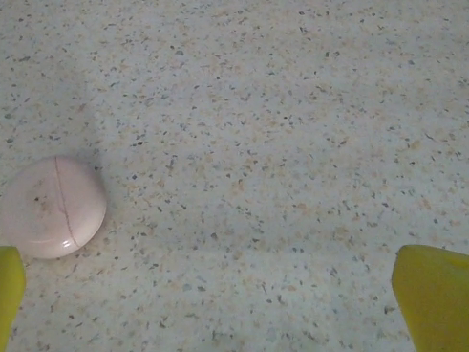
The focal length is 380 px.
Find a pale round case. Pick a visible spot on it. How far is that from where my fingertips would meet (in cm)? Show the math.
Where the fingertips would meet: pixel (206, 265), depth ≈ 9.3 cm
Pale round case: pixel (52, 207), depth ≈ 16.8 cm
Forward = object depth - fingertip depth = 16.8 - 9.3 = 7.5 cm
Right of the fingertips ≈ -6.9 cm
Down from the fingertips ≈ 0.2 cm
Straight-line distance = √(forward² + right² + down²) = √(7.5² + (-6.9)² + 0.2²) = 10.2 cm
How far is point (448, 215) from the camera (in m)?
0.18
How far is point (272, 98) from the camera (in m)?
0.22
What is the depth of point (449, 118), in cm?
21.2
